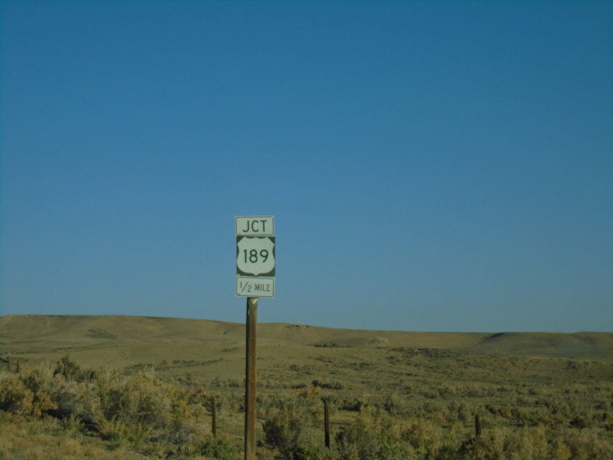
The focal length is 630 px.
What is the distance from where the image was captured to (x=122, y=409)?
617 inches

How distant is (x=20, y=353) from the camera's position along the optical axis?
216ft

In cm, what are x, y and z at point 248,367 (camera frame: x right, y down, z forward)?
(-90, 213, 982)

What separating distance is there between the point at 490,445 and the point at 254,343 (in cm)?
621

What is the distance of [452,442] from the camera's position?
14.0 m

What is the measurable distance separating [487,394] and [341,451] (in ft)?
80.3

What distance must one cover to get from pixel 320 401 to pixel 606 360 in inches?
1919

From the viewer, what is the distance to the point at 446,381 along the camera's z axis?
159 ft

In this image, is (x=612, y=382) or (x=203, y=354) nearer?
(x=612, y=382)

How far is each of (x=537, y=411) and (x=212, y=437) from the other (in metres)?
17.3

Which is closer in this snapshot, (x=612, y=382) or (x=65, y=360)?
(x=65, y=360)

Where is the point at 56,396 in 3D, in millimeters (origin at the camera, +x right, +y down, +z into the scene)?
(-7027, 4687, 17812)

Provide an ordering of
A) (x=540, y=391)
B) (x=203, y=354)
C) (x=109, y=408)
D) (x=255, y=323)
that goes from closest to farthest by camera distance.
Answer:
(x=255, y=323) < (x=109, y=408) < (x=540, y=391) < (x=203, y=354)

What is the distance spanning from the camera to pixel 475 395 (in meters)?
35.9

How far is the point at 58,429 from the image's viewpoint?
15070 mm

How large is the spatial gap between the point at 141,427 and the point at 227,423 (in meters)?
6.41

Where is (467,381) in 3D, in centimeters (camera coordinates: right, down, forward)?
(1214, 1141, 4766)

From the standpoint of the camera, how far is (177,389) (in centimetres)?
2323

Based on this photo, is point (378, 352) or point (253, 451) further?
point (378, 352)

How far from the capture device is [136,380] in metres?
16.6

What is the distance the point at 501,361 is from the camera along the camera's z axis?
61.1 m

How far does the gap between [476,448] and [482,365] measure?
161 ft

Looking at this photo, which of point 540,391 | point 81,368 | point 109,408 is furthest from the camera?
point 540,391
